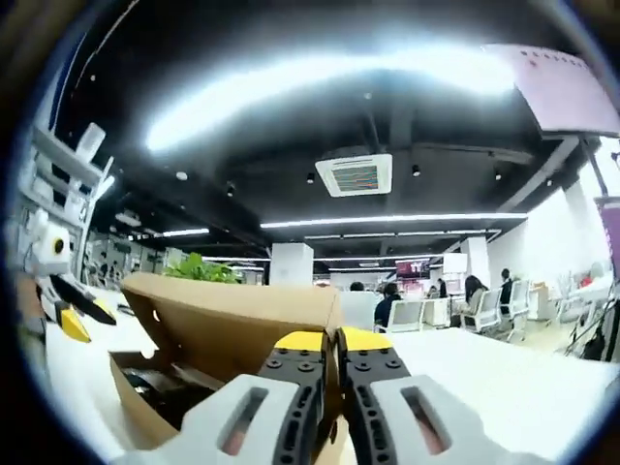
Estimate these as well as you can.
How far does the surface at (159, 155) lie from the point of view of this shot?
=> about 2.09 m
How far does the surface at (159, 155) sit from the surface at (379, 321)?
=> about 3.91 m
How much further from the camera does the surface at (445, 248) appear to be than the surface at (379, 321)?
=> about 3.21 m
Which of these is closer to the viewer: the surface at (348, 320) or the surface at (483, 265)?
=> the surface at (348, 320)
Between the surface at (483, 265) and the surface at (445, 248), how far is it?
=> about 1.43 m
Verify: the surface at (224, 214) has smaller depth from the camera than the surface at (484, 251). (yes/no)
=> yes
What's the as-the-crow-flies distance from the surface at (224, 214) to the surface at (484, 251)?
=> about 6.94 m
